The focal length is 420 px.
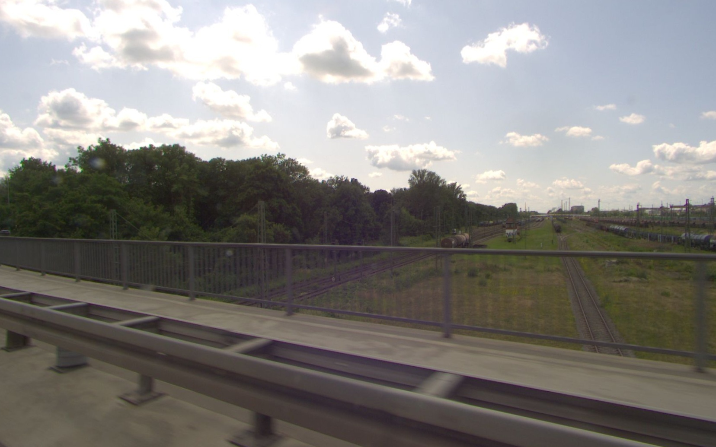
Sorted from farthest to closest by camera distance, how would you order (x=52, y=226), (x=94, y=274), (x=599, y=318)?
1. (x=52, y=226)
2. (x=599, y=318)
3. (x=94, y=274)

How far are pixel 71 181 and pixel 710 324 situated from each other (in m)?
77.3

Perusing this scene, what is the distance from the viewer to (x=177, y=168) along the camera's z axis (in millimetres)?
76269

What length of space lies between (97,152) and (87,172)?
14.5 meters

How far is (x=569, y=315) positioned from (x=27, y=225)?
66.3 metres

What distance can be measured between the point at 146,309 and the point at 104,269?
3449mm

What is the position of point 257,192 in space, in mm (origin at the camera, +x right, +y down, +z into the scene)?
(-18873, -5549, 79654)

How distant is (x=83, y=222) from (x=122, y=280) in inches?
2178

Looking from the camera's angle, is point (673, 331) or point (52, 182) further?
point (52, 182)

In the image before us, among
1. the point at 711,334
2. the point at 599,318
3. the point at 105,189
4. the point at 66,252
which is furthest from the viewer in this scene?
the point at 105,189

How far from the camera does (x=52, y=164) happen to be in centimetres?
7445

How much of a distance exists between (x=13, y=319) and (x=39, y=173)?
270 feet

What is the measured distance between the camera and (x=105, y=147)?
7469 cm

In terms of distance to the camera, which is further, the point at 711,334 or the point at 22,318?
the point at 711,334

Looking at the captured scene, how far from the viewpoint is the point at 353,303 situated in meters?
44.0

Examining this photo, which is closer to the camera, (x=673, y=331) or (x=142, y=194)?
(x=673, y=331)

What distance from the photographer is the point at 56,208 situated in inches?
2070

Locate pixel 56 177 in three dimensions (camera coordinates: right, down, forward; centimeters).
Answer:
(-4430, -646, 6271)

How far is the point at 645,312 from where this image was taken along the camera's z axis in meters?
42.2

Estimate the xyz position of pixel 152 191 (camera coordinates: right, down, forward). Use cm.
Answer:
(-3619, -543, 7513)

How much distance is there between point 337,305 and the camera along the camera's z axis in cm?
4179

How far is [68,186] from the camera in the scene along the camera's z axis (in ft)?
193

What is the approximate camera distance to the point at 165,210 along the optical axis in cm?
7842
